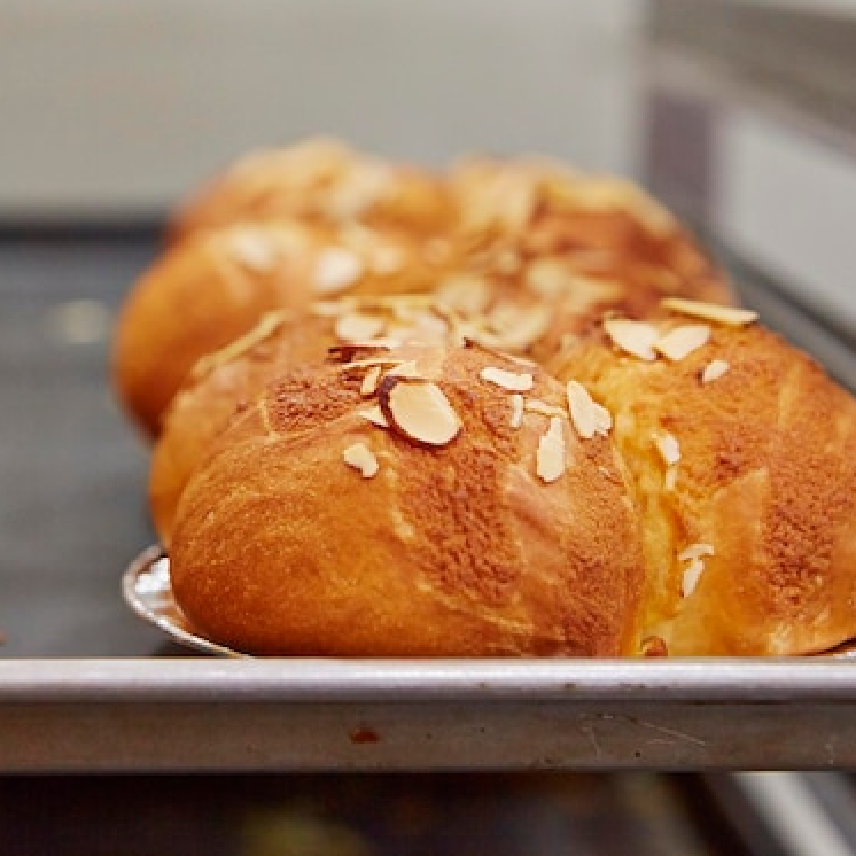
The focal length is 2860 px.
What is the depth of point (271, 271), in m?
0.591
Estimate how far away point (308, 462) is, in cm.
43.5
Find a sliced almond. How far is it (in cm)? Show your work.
Pixel: (710, 310)
Opposite edges: (662, 304), (756, 317)
Span in pixels = sqrt((756 - 662)^2 + (317 - 304)^2) = 95 px
Physical span: about 1.6 cm
Distance = focal length * physical span / span in pixels = 2860 * 1.6 / 95 = 48.2 cm
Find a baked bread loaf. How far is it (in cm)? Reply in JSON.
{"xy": [501, 439], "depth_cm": 43.4}
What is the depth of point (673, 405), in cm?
45.7
